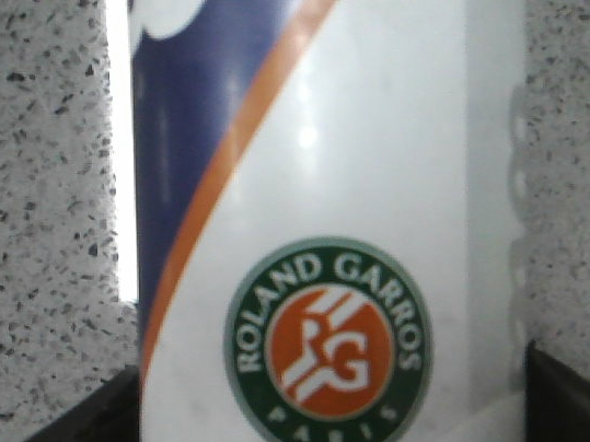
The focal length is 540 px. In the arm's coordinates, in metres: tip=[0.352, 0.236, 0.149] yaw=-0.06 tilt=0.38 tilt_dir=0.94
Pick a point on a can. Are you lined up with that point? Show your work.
Can: at (327, 223)
Where the gripper would land: (339, 397)
Offset right in the image ≈ -0.010 m
Offset up in the image ≈ 0.037 m
Image right, in the arm's axes = (cos(yaw), sin(yaw)) = (cos(-0.06), sin(-0.06)) = (0.998, -0.060)
Image up, in the arm's axes = (-sin(yaw), cos(yaw)) = (0.060, 0.998)
Move = offset right × image right + offset up × image up = -0.010 × (0.998, -0.060) + 0.037 × (0.060, 0.998) = (-0.008, 0.038) m
New position = tip + move = (0.352, 0.236) + (-0.008, 0.038) = (0.344, 0.274) m
Distance to move = √((-0.008)² + 0.038²) = 0.039 m
Lined up (within 0.02 m)? 0.039 ≥ 0.02, so no
